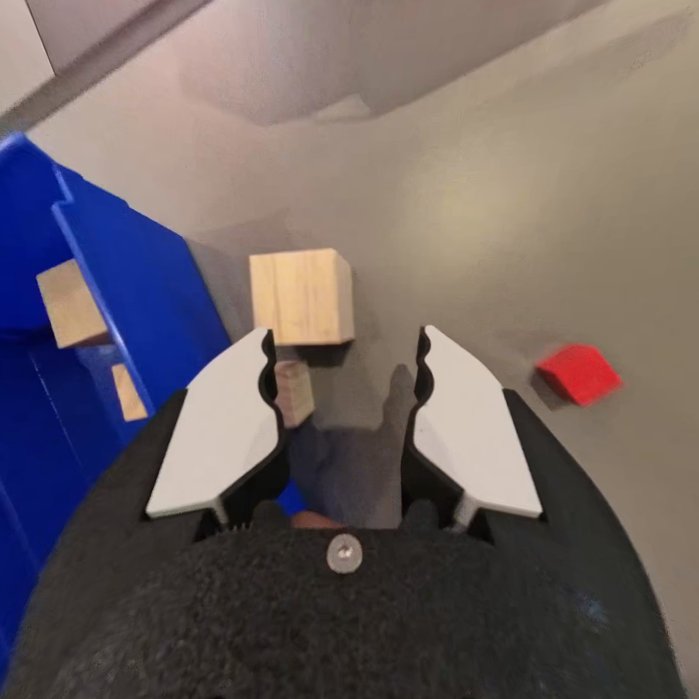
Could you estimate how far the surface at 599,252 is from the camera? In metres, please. It's about 0.179 metres away.
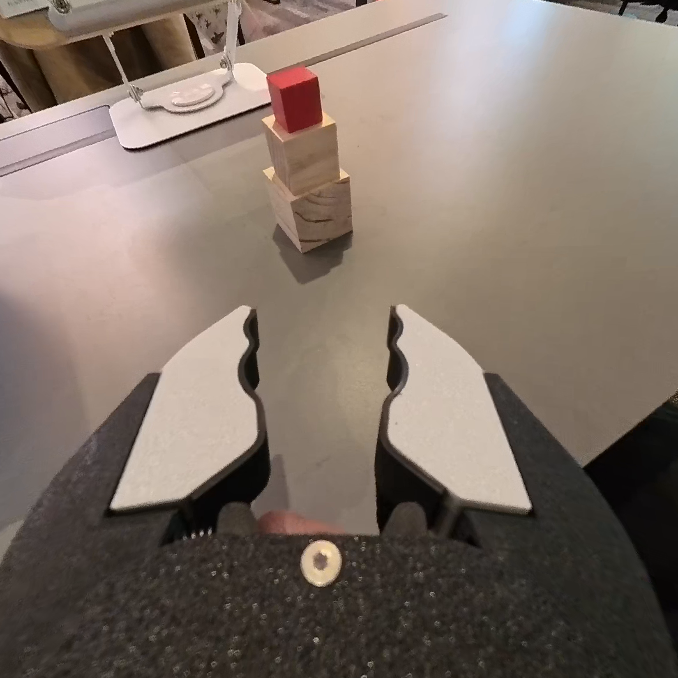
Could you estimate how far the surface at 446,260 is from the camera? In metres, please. It's about 0.258 metres away.
